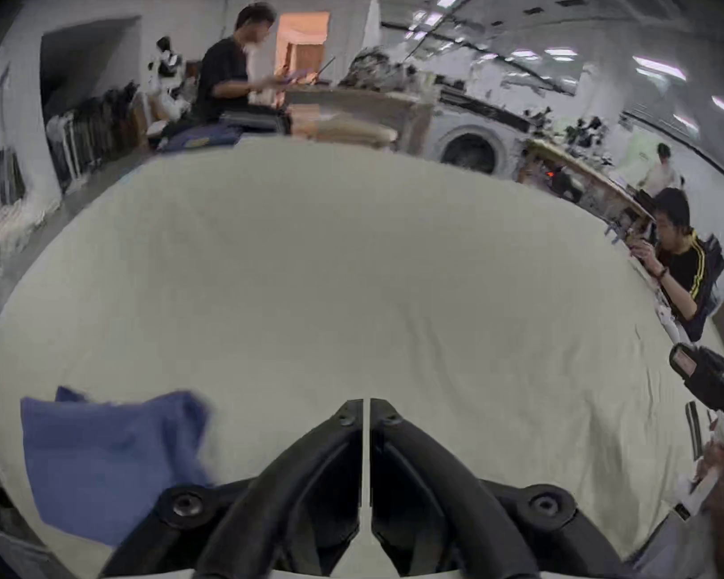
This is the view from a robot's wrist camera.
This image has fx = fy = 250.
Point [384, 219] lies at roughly 45.8 centimeters from the camera.
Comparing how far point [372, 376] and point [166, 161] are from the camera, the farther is point [166, 161].
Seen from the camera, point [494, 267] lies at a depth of 41.7 centimeters.
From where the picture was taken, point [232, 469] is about 16.5 centimeters away.
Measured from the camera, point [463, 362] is 27.6 centimeters away.
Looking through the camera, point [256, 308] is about 27.8 centimeters away.
